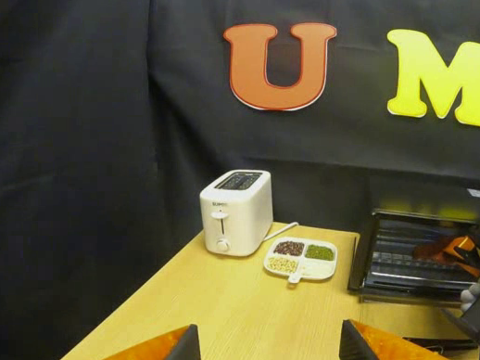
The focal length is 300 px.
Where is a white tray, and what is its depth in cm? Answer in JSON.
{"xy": [314, 269], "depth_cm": 56.4}
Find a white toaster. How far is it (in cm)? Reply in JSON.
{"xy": [235, 197], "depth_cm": 56.1}
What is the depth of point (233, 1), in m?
0.621
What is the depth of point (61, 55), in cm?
44.8
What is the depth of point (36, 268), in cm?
53.8
